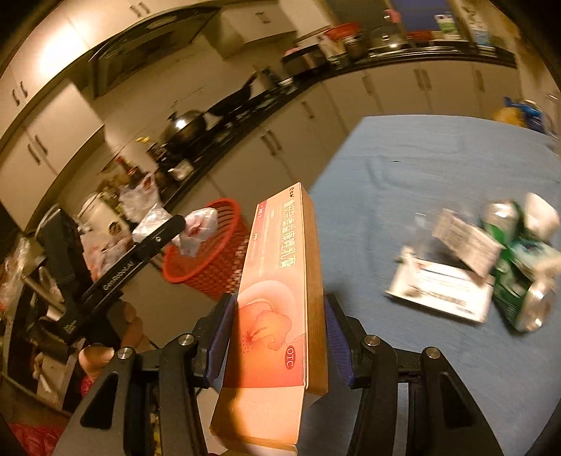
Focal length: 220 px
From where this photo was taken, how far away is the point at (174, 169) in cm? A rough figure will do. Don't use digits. eighty-one centimetres
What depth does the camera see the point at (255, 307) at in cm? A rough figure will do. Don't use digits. eleven centimetres
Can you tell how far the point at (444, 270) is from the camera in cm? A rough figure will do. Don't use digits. seventeen centimetres
